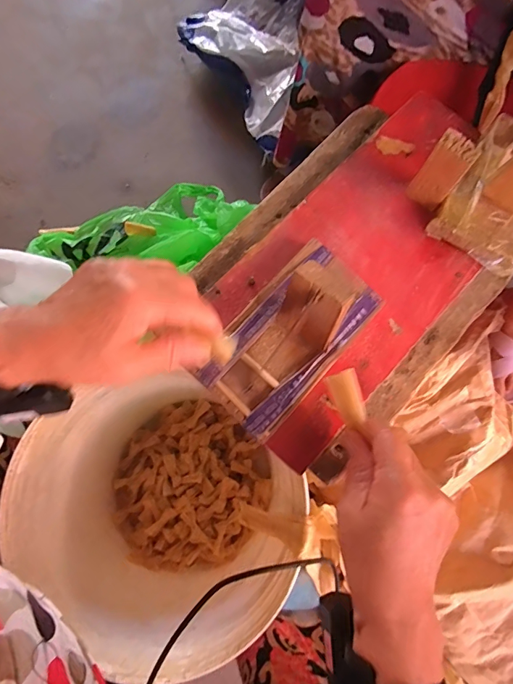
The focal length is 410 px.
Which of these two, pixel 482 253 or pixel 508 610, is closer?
pixel 482 253

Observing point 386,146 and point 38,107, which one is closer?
point 386,146

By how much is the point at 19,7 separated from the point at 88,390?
41.19 inches

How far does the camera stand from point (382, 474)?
0.875ft

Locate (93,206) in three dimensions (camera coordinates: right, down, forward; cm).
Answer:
(-35.3, -29.4, 88.5)

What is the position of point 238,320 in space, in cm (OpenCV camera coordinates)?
(-1.6, -1.8, 34.8)

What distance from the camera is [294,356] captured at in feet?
1.13

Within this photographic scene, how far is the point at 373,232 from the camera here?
0.39m

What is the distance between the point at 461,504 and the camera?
2.162ft

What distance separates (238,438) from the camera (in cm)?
70.5

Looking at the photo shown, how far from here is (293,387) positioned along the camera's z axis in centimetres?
33.3

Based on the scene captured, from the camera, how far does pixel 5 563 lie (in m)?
0.37

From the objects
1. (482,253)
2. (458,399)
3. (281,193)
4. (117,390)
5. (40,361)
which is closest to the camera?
(40,361)

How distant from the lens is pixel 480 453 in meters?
0.59

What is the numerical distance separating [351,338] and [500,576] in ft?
1.69

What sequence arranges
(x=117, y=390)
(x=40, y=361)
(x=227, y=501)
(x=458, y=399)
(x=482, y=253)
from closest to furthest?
1. (x=40, y=361)
2. (x=482, y=253)
3. (x=117, y=390)
4. (x=458, y=399)
5. (x=227, y=501)

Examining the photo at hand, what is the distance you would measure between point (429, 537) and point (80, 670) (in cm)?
29.1

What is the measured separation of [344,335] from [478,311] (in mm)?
143

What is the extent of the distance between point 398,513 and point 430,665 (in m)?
0.09

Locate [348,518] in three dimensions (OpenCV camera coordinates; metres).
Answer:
(0.060, 0.116, 0.270)

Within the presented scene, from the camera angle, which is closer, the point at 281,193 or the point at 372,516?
the point at 372,516

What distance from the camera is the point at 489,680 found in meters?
0.62

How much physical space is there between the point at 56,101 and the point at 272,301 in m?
0.92
